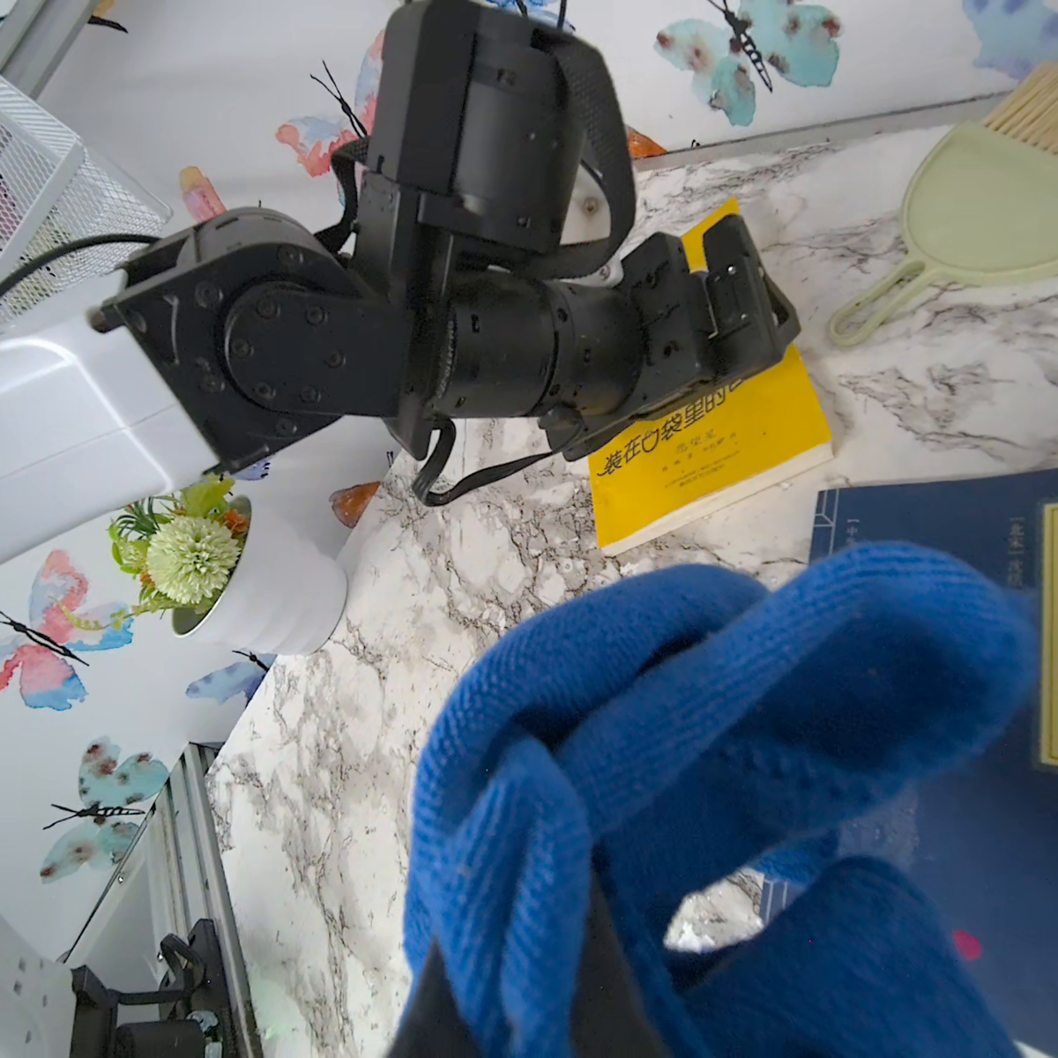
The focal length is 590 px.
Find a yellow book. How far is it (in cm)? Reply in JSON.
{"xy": [691, 460], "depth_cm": 35.2}
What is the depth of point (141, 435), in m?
0.170
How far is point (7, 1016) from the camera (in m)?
0.301
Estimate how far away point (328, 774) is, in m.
0.487
